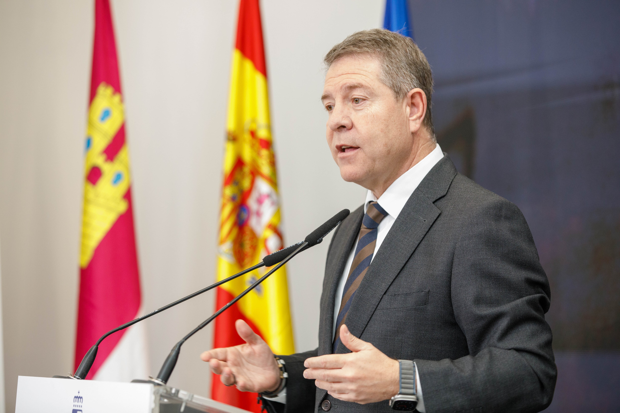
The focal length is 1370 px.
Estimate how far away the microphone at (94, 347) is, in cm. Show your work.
Opposite edges: (68, 378), (304, 241)
Actual size across the view ≈ 39.1 cm
Apparent size = √((304 - 68)² + (378 - 241)²) = 273 px
Depth = focal length · actual size / apparent size = 1370 · 39.1 / 273 = 196.2 cm
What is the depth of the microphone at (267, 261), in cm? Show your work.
Opposite edges: (156, 381), (344, 209)
Actual size across the view ≈ 37.4 cm
Apparent size = √((344 - 156)² + (381 - 209)²) = 255 px
Depth = focal length · actual size / apparent size = 1370 · 37.4 / 255 = 200.9 cm
